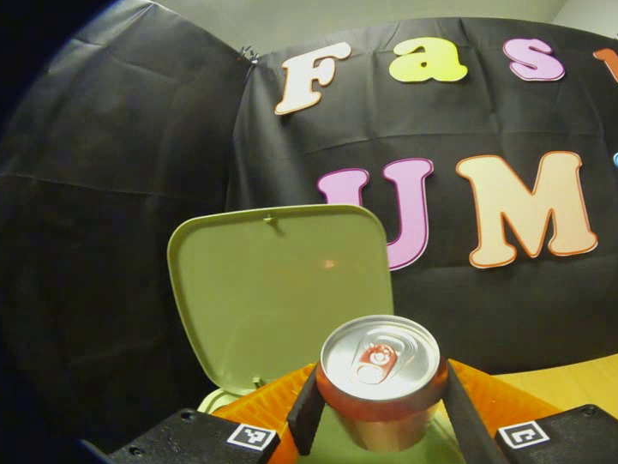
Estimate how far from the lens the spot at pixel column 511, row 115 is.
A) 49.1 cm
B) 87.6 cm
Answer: A) 49.1 cm
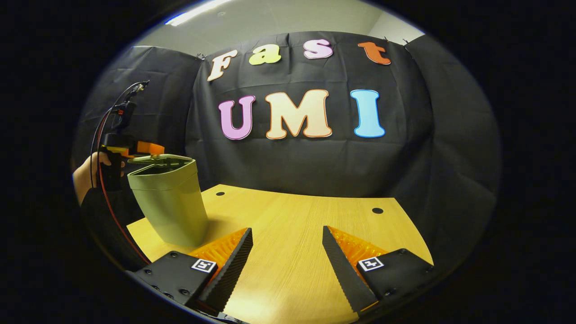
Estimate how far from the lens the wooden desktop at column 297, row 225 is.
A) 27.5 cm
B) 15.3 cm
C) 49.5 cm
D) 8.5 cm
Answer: C) 49.5 cm
